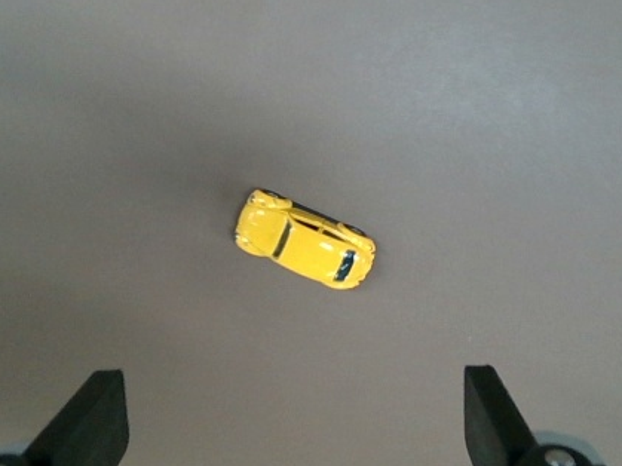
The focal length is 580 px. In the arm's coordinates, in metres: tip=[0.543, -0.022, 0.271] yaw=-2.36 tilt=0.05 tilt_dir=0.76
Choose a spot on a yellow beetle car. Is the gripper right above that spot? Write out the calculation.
Yellow beetle car: at (322, 248)
Where the gripper would land: (333, 201)
Gap right in the picture: about -0.007 m
Gap up in the picture: about -0.027 m
Picture right, in the arm's axes = (cos(yaw), sin(yaw)) = (cos(-2.36), sin(-2.36)) = (-0.710, -0.704)
Picture up, in the arm's axes = (-sin(yaw), cos(yaw)) = (0.704, -0.710)
Move = gap right * picture right + gap up * picture up = -0.007 * (-0.710, -0.704) + (-0.027) * (0.704, -0.710) = (-0.014, 0.024) m
Target = tip + move = (0.543, -0.022) + (-0.014, 0.024) = (0.529, 0.002) m
Distance to move = sqrt((-0.014)^2 + 0.024^2) = 0.028 m
Lined up (within 0.02 m)? 0.028 >= 0.02, so no
